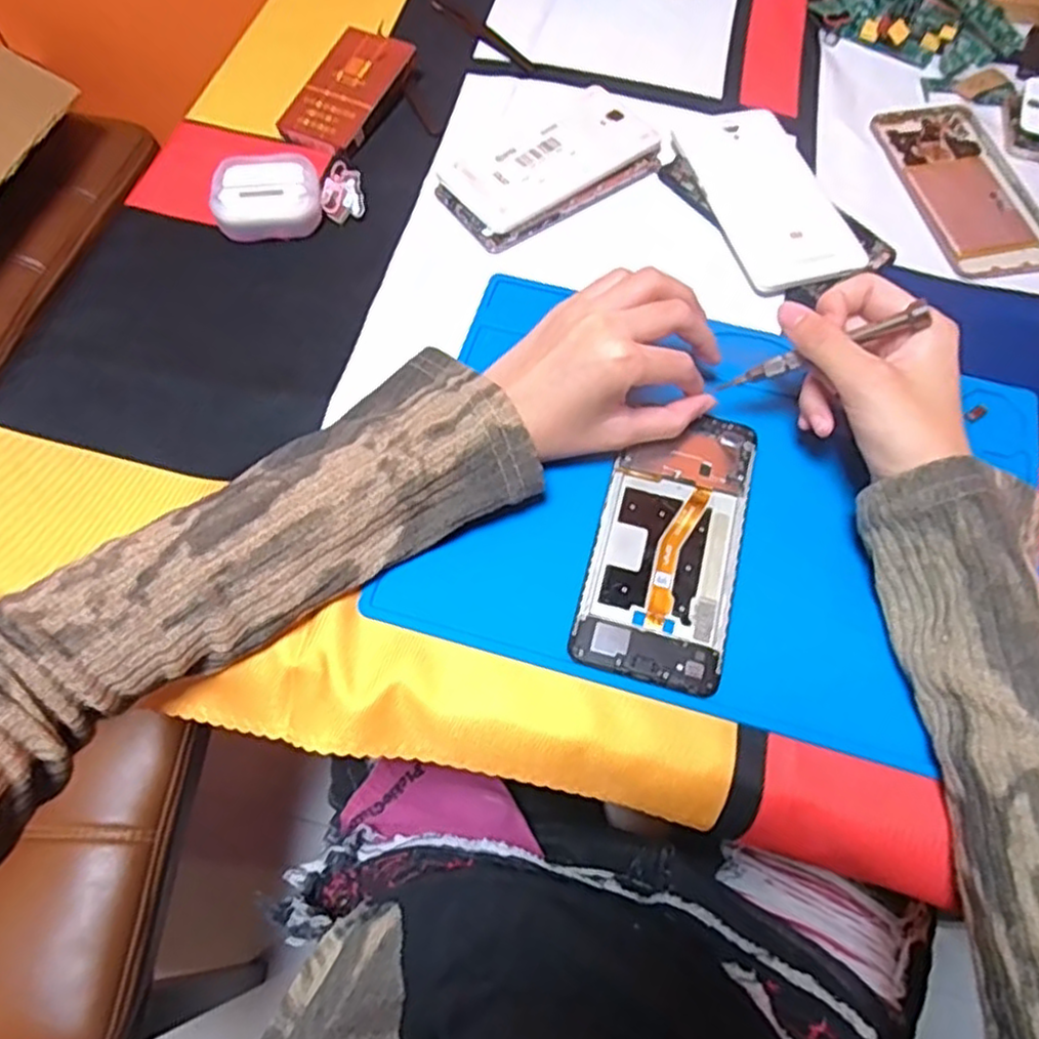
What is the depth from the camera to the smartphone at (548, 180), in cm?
48.7
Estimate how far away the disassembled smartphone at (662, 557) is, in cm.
36.6
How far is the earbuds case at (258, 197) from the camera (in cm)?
46.4
